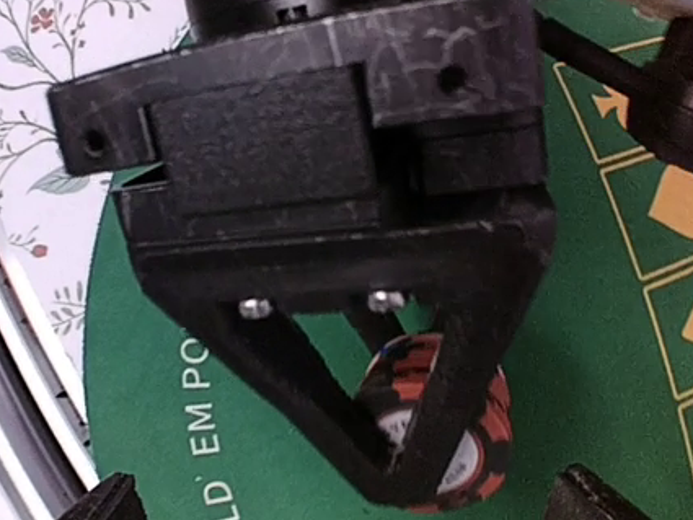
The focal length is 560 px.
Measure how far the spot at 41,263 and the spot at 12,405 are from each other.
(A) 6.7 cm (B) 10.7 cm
(A) 6.7 cm
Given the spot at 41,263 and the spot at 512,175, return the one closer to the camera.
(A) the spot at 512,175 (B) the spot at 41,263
(A) the spot at 512,175
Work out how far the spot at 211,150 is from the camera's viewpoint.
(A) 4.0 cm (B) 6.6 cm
(B) 6.6 cm
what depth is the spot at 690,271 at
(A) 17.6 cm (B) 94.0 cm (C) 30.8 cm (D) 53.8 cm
(A) 17.6 cm
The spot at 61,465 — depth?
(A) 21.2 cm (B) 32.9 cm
(A) 21.2 cm
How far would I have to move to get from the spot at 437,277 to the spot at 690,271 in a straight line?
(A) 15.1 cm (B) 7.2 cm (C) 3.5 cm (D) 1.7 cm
(A) 15.1 cm
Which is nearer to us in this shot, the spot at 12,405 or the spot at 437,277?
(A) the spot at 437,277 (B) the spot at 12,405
(A) the spot at 437,277
